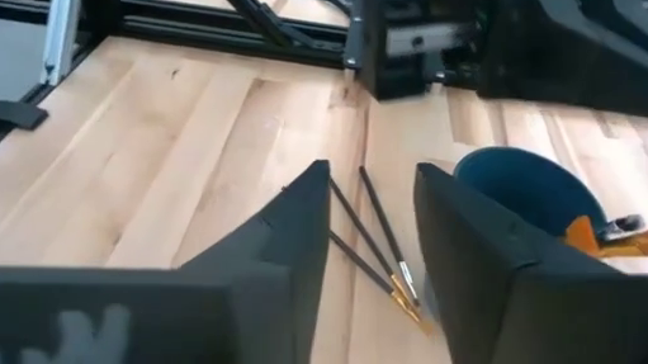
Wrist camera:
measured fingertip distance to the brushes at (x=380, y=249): 23.7 centimeters
